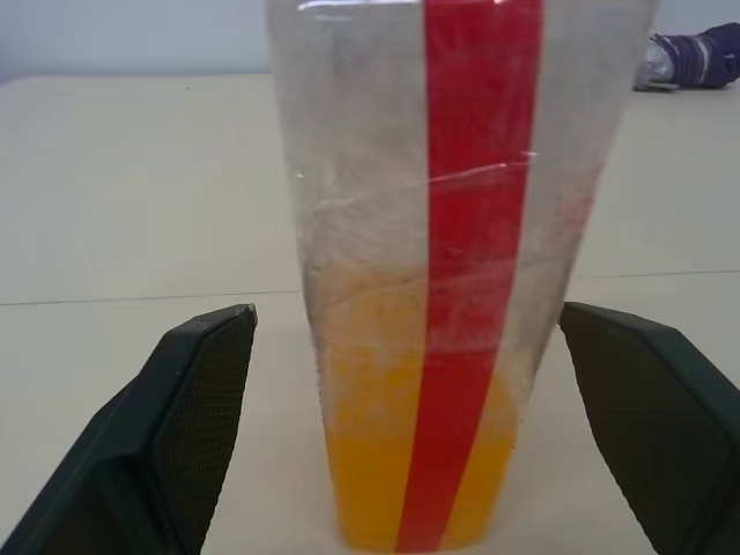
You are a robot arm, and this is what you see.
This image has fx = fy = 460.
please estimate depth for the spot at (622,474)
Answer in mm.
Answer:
About 73 mm.
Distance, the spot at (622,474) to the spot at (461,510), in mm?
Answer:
About 36 mm.
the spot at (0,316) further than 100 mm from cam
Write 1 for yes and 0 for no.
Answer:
1
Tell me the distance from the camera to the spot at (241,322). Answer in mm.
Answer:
About 91 mm.
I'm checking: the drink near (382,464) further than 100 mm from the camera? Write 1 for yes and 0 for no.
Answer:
0
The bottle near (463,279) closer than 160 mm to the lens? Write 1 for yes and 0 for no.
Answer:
1
